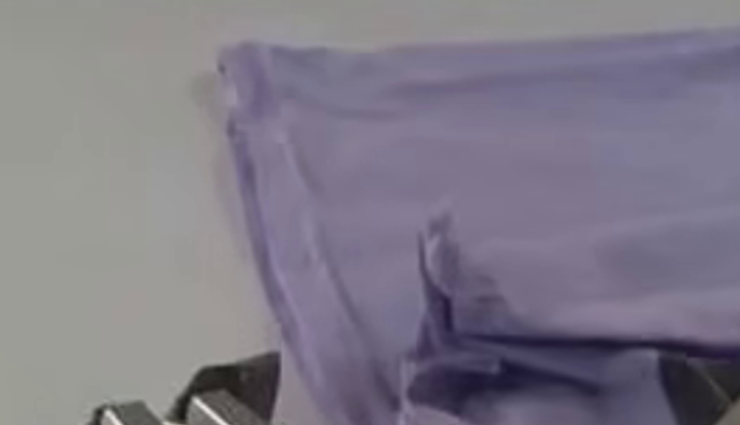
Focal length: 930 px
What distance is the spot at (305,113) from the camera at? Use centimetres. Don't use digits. Thirty-seven centimetres
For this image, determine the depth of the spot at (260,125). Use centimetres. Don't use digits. Thirty-seven centimetres
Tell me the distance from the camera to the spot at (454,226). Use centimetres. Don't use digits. Thirty-three centimetres
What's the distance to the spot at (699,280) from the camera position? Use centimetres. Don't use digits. Thirty-one centimetres
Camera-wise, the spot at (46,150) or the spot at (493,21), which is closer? The spot at (46,150)
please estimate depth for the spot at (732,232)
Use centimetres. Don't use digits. Thirty-three centimetres
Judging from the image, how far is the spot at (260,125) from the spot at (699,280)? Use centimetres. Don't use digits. Seventeen centimetres
